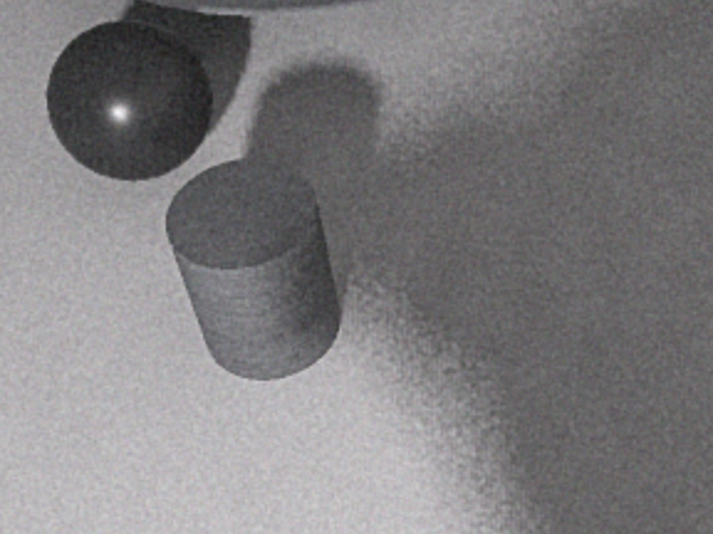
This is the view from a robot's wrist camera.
How far away from the viewer does the ball located at (129, 100) sit? Answer in mm.
Answer: roughly 289 millimetres
So how far away from us is the cylinder located at (256, 268) in this picture? Answer in mm.
Answer: roughly 242 millimetres
Can you estimate how far the ball located at (129, 100) is from the cylinder located at (256, 268)? Answer in mm.
Answer: roughly 72 millimetres
Distance from the spot at pixel (365, 416) to the spot at pixel (280, 206)? Answer in mm.
Answer: roughly 52 millimetres
Compute the depth of the spot at pixel (132, 87) in camera coordinates. Answer in mm.
Answer: roughly 289 millimetres
Measure the straight-line distance from the spot at pixel (330, 480) to the spot at pixel (132, 87). Answer in mm.
Answer: roughly 110 millimetres
Camera-to-spot at pixel (365, 416) range? Answer in mm.
Answer: roughly 262 millimetres
